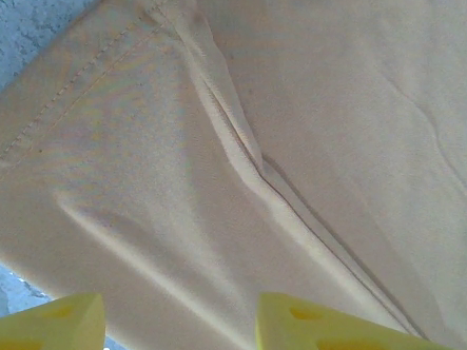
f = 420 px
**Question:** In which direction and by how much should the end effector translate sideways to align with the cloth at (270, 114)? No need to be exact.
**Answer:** 4 centimetres to the right

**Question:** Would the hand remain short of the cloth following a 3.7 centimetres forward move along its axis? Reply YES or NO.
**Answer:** YES

